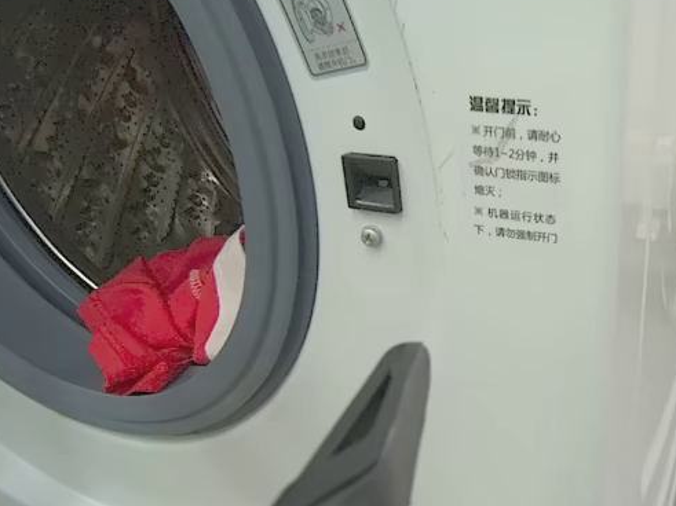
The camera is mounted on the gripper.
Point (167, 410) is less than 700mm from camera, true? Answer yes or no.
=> Yes
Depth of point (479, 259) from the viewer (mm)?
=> Approx. 235mm
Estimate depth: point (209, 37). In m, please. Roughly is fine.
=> Approx. 0.28m
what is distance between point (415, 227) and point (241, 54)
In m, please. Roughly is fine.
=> Approx. 0.09m
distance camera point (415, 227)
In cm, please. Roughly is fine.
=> Approx. 27cm
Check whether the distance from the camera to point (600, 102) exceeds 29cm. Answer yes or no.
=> No
